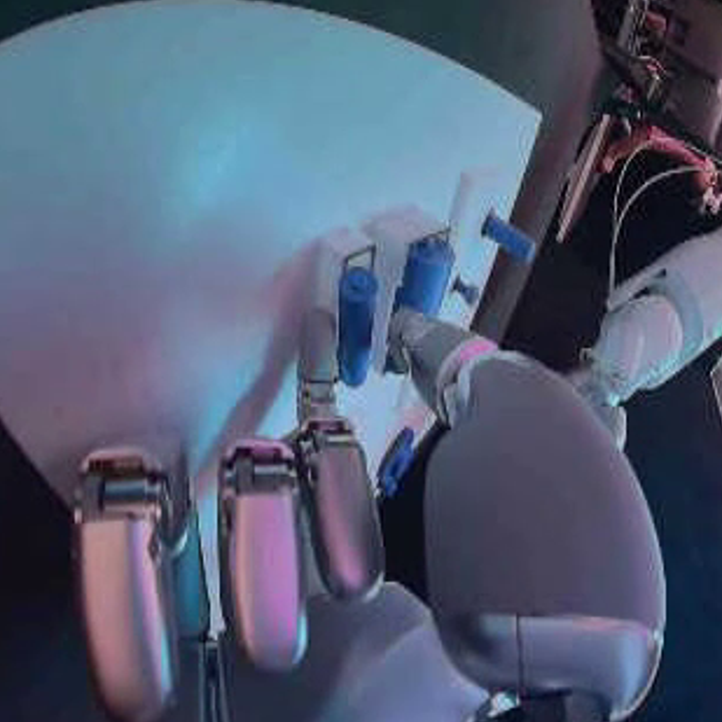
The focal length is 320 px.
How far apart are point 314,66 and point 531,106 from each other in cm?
24.5

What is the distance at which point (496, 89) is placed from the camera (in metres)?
0.171

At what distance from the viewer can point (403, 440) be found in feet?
1.137

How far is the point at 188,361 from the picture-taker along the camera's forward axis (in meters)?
0.096

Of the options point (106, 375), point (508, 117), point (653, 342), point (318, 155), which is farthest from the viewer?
point (653, 342)

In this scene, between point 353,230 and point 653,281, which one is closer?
point 353,230

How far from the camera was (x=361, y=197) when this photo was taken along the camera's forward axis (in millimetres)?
128

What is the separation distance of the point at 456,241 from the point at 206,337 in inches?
6.81

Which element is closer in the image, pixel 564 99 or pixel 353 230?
pixel 353 230

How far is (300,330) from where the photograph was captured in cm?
13.4

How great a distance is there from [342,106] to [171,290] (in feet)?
0.245

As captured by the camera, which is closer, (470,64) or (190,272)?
(190,272)

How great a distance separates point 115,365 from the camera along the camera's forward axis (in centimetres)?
7.6

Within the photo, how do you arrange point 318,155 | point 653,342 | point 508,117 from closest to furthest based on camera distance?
1. point 318,155
2. point 508,117
3. point 653,342

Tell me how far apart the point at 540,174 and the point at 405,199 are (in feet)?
1.036

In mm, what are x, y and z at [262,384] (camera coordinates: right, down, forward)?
(-42, 7, 131)

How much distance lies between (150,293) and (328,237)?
2.74 inches

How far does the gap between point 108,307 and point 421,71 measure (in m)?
0.138

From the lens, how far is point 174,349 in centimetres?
9.1

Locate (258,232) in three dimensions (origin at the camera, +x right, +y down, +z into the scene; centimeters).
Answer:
(-3.4, -3.4, 9.9)

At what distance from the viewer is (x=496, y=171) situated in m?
0.224

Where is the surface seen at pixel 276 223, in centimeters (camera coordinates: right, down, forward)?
(-2.9, -3.8, 10.2)

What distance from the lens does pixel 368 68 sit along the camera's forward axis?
99 millimetres
